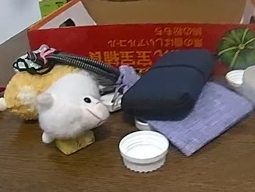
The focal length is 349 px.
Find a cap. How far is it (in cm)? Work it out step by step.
Location: (143, 151)
Opposite edges: (121, 156), (169, 146)
Size in pixels = √((169 - 121)² + (156 - 146)²) = 49 px
Real size ≈ 4.2 cm
Distance from the camera = focal length × real size / size in pixels = 349 × 4.2 / 49 = 29.9 cm
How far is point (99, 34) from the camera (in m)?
0.447
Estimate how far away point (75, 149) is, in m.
0.332
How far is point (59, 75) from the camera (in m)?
0.357
